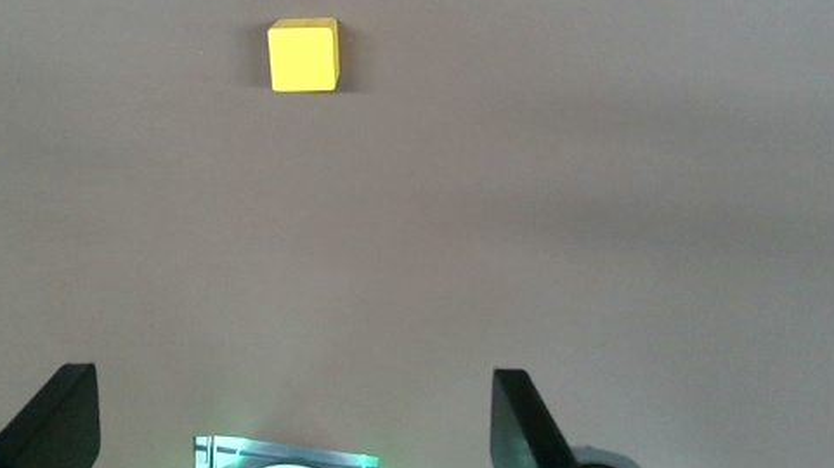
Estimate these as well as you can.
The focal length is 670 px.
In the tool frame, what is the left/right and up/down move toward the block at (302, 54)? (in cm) 1.9cm to the left / 8.5cm up
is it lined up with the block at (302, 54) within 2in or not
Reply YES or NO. NO
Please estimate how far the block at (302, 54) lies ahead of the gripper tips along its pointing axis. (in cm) 36.4cm
